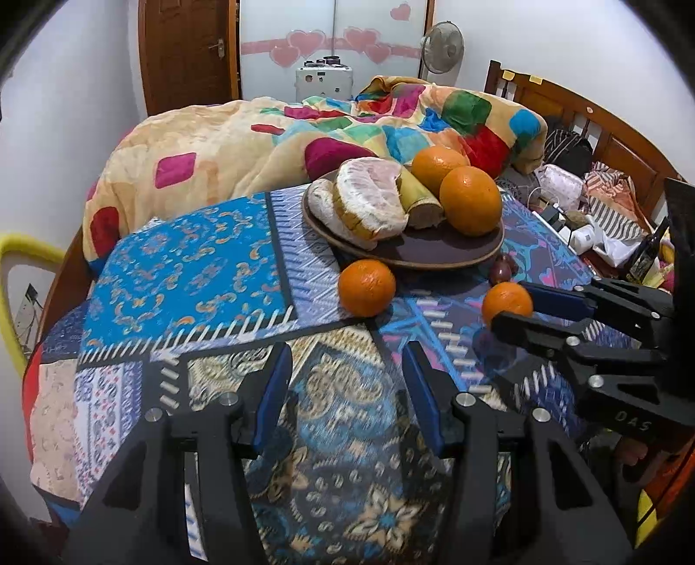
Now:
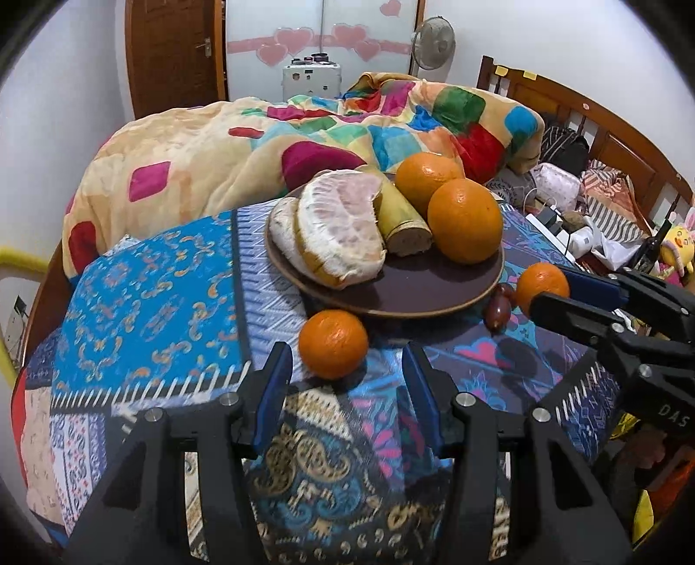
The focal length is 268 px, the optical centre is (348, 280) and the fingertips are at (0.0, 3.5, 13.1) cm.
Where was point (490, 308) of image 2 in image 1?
[494, 270]
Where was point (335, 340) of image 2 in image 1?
[371, 278]
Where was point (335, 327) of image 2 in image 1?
[370, 269]
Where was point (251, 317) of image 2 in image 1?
[291, 273]
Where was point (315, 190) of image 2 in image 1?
[349, 169]
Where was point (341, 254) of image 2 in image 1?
[375, 214]
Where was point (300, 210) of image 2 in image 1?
[338, 183]
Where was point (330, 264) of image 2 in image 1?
[366, 220]
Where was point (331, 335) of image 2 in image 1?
[367, 275]
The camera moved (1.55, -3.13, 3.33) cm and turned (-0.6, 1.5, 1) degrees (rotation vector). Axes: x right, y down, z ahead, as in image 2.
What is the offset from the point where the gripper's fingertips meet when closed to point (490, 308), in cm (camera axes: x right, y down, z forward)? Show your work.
In image 1: (494, 270)
Lens distortion: too large to triangulate
Estimated depth: about 16.3 cm
Right of the camera: about 9.7 cm
Down from the camera: about 1.9 cm
Offset = (right, down, depth) - fingertips = (9.7, 1.9, 16.3) - (0.0, 3.5, 13.1) = (9.7, -1.6, 3.2) cm
Is that point where the fingertips would close? no
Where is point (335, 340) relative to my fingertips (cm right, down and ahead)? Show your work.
In image 1: (371, 278)
Lens distortion: small
Without the rotation = (371, 278) rotated by (0.6, -1.5, -1) degrees = (364, 275)
Disparity in y = 275 - 340 = -65 px
Pixels from centre = 275 - 280 = -5 px
Depth = (focal length * move down - pixels from centre * move ahead) / disparity = (268 * (-3.13) - (-5) * 3.33) / (-65) = (-838.84 - (-16.65)) / (-65) = -822.19 / (-65) = 12.6 cm
Right of the camera = (x - centre x) * depth / focal length = (335 - 348) * 12.6 / 268 = -0.6 cm
Down from the camera = (y - centre y) * depth / focal length = (340 - 280) * 12.6 / 268 = 2.8 cm
Offset = (right, down, depth) - fingertips = (-0.6, 2.8, 12.6) - (0.0, 3.5, 13.1) = (-0.6, -0.7, -0.5) cm
Is that point where the fingertips would close? yes
